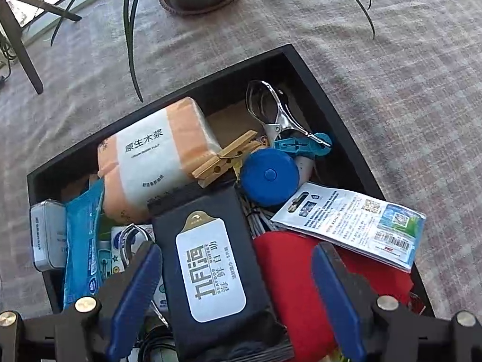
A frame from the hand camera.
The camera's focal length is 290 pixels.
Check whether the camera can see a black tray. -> yes
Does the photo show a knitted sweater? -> no
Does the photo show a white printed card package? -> yes
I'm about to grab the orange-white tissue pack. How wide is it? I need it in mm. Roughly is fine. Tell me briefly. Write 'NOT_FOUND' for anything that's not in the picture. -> To fit around the orange-white tissue pack, the fingers should spread 101 mm.
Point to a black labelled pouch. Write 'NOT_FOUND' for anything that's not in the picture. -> <216, 272>
